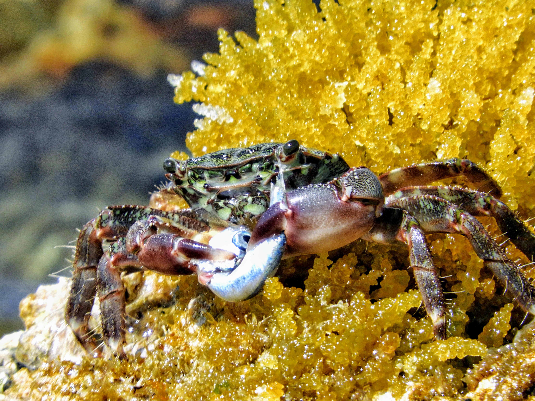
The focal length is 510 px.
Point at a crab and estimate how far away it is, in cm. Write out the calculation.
Position in the image: (185, 230)
Edge pixels: (65, 311), (328, 153)
Span in the image = √((328 - 65)² + (311 - 153)²) = 307 px
Real span ≈ 5.8 cm
Depth = focal length · real span / span in the image = 510 · 5.8 / 307 = 9.6 cm
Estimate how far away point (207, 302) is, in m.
0.093
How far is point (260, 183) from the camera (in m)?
0.092
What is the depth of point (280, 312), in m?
0.081
